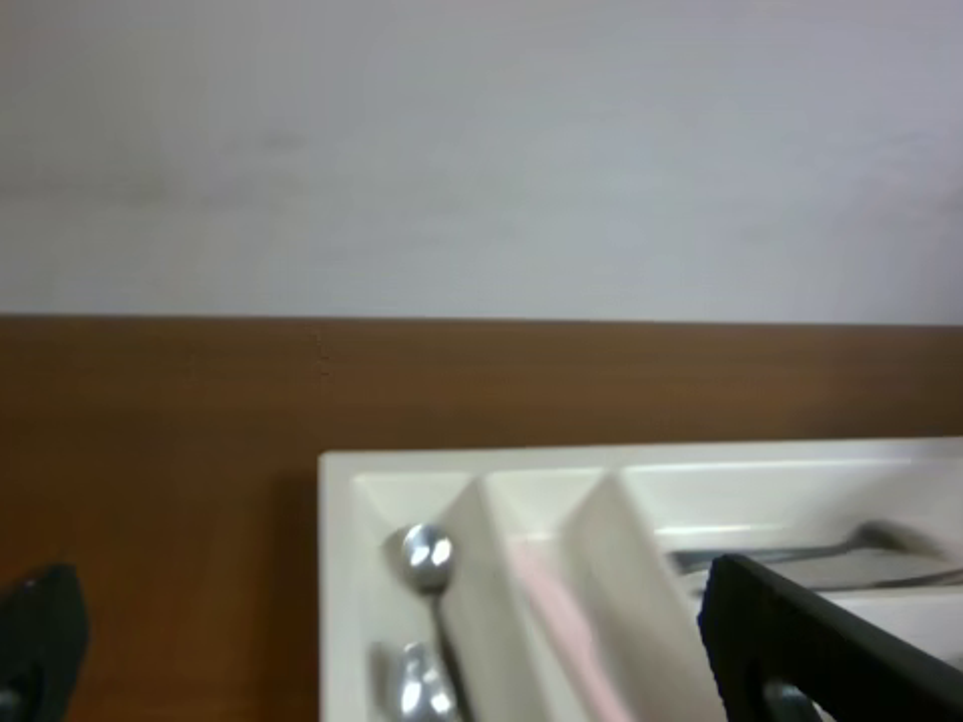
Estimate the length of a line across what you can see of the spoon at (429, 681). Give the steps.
Real size: about 2.7 cm
Edges: (392, 681), (450, 681)
Apparent size = 450 - 392 = 58 px
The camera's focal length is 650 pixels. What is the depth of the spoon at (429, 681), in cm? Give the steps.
Distance = focal length * real size / apparent size = 650 * 2.7 / 58 = 30.3 cm
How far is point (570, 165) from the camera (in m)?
0.58
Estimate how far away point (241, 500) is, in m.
0.42
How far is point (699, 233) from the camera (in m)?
0.62
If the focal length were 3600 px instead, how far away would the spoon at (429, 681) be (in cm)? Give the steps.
Distance = focal length * real size / apparent size = 3600 * 2.7 / 58 = 167.6 cm
